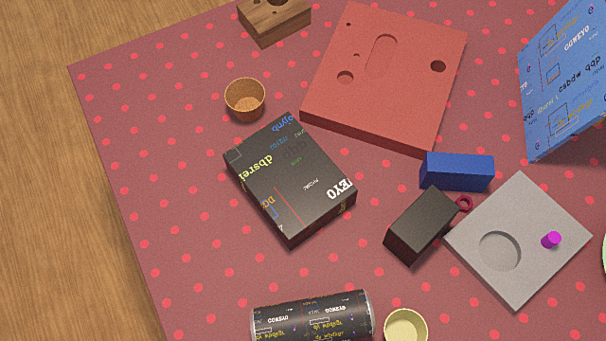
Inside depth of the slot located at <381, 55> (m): 0.006
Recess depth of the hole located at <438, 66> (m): 0.026
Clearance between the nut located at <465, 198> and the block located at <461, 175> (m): 0.008
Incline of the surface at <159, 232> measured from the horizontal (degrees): 0
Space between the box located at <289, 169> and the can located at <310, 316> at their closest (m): 0.066
